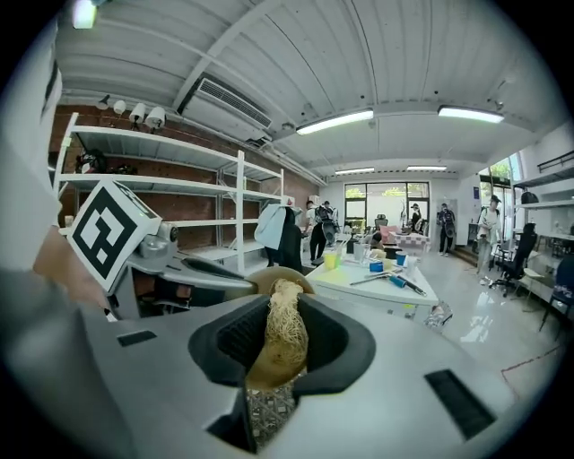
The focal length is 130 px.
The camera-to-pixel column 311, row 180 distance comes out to 486cm.
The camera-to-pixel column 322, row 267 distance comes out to 77cm.
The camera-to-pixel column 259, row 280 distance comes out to 16cm.
